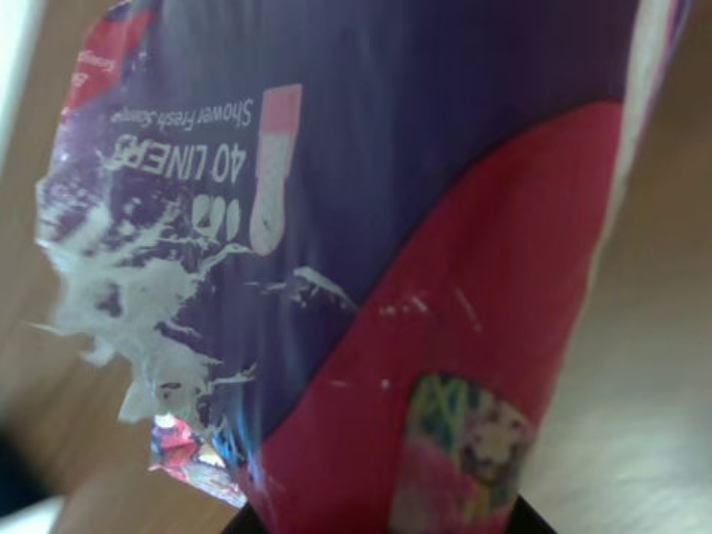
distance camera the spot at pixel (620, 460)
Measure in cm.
16.2
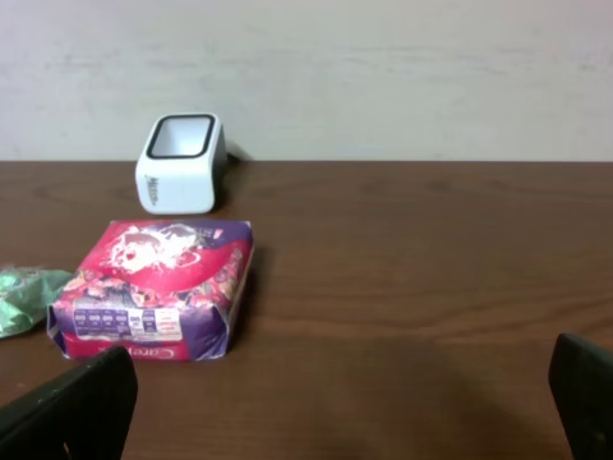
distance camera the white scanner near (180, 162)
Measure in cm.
46.8
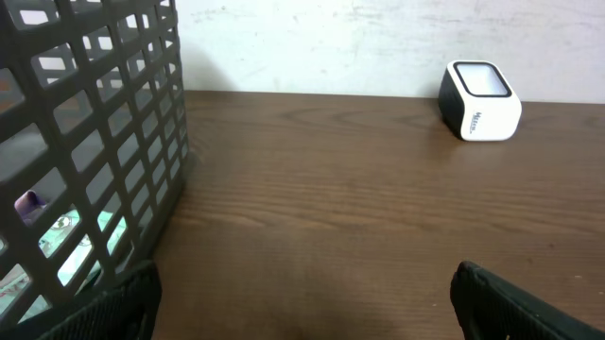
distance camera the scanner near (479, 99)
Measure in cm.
43.6
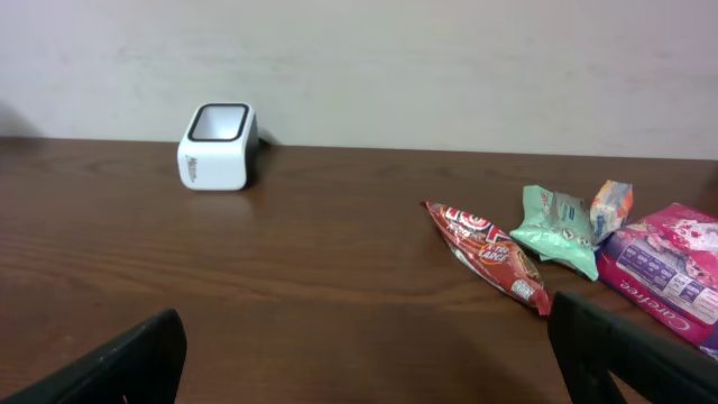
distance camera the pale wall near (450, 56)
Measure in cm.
53.0
